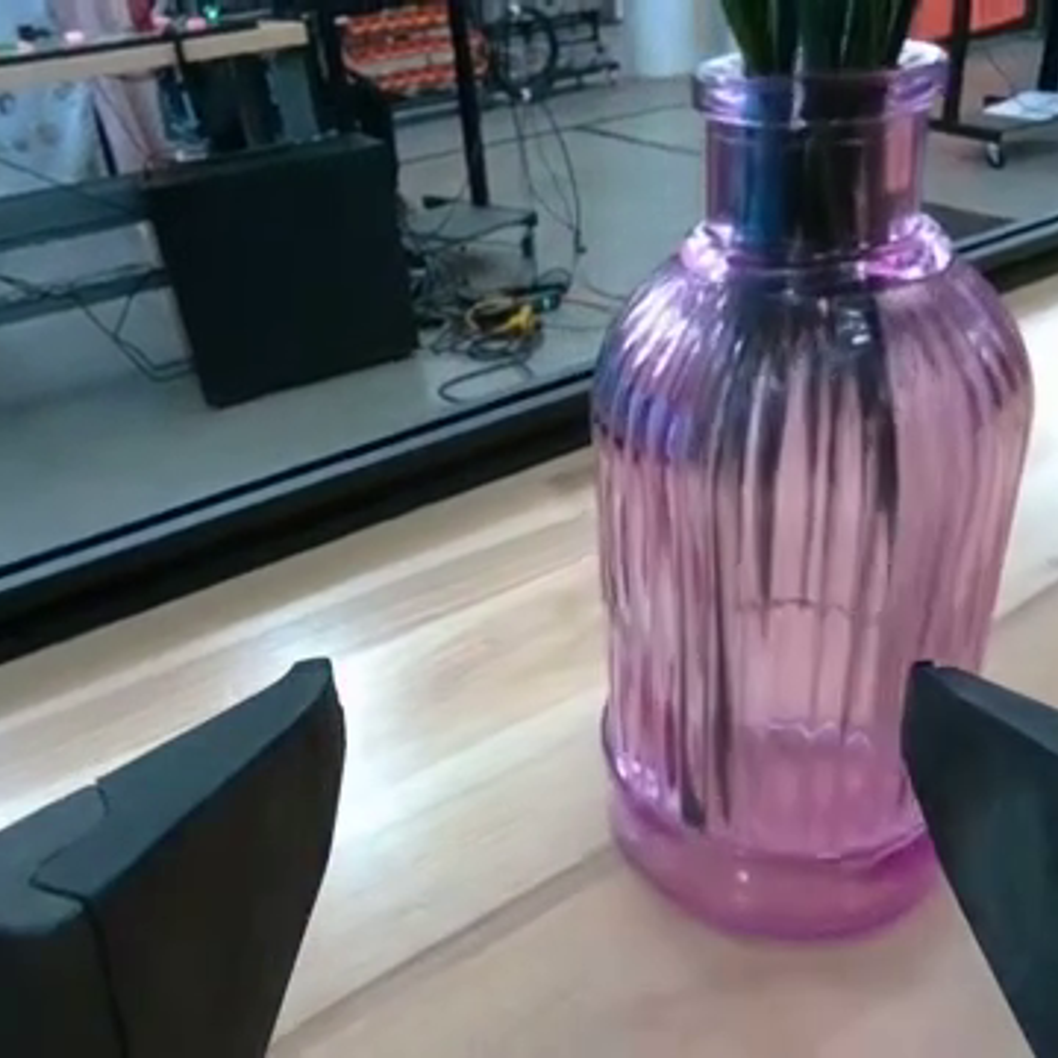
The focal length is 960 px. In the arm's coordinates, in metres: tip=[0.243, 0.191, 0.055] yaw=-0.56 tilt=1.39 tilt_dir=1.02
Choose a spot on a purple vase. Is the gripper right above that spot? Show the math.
Purple vase: pixel (815, 530)
Spot straight below the gripper: (638, 1050)
Error right in the image ≈ 0.027 m
Error up in the image ≈ 0.029 m
Image right, in the arm's axes = (cos(yaw), sin(yaw)) = (cos(-0.56), sin(-0.56)) = (0.847, -0.531)
Image up, in the arm's axes = (-sin(yaw), cos(yaw)) = (0.531, 0.847)
Move = error right × image right + error up × image up = 0.027 × (0.847, -0.531) + 0.029 × (0.531, 0.847) = (0.038, 0.010) m
New position = tip + move = (0.243, 0.191) + (0.038, 0.010) = (0.281, 0.201) m
Distance to move = √(0.038² + 0.010²) = 0.039 m
Lined up (within 0.02 m)? 0.039 ≥ 0.02, so no
